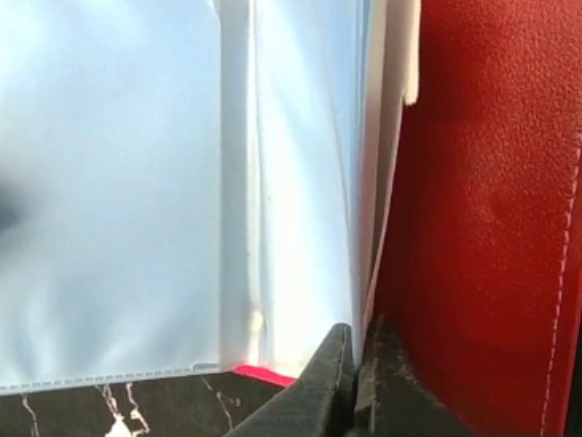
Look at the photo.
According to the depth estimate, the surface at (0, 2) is 140mm from the camera.
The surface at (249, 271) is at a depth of 165mm.
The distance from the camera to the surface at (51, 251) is 151mm.
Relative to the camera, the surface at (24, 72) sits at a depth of 143mm.
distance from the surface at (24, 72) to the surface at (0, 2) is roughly 13mm
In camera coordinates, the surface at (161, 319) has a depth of 162mm.
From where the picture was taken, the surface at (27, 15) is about 142mm away.
